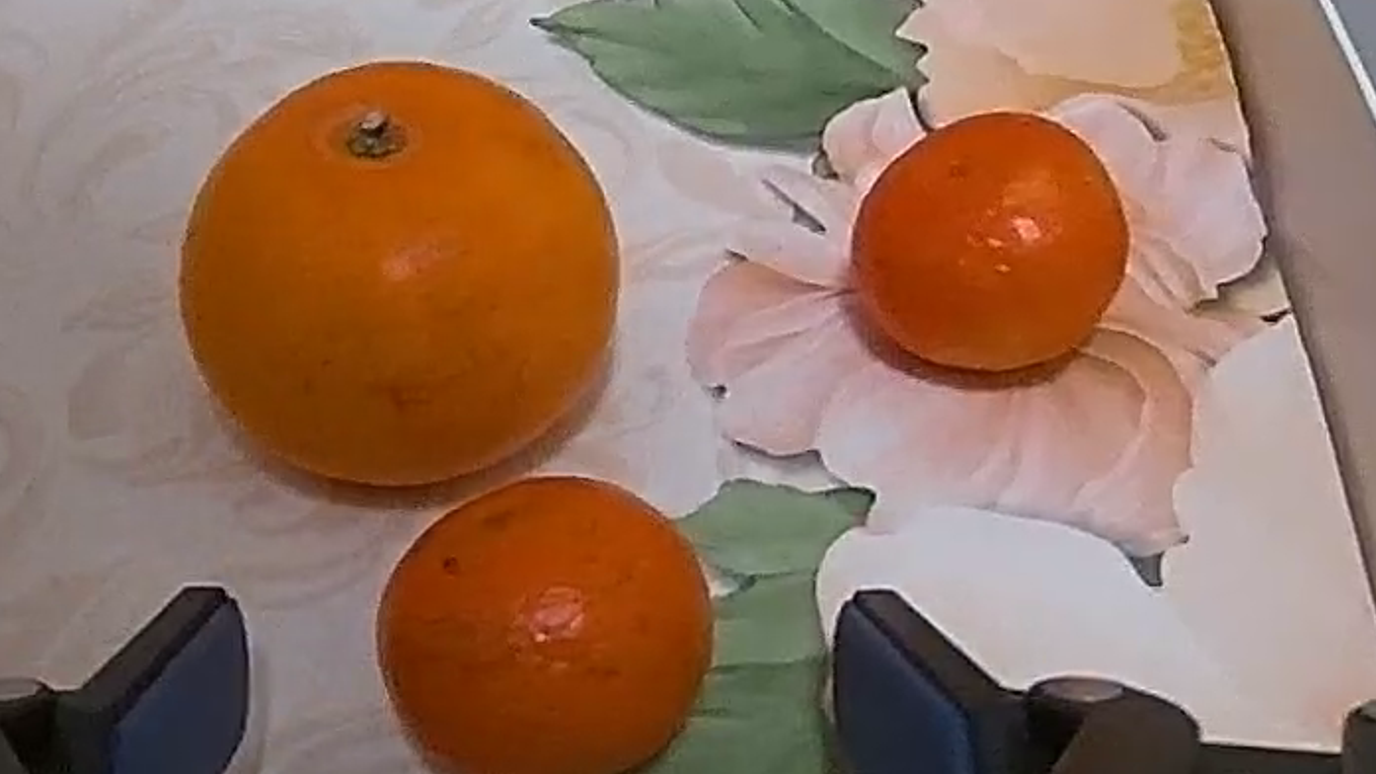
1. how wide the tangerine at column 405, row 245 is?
5.7 centimeters
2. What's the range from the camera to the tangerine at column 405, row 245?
17.6 centimeters
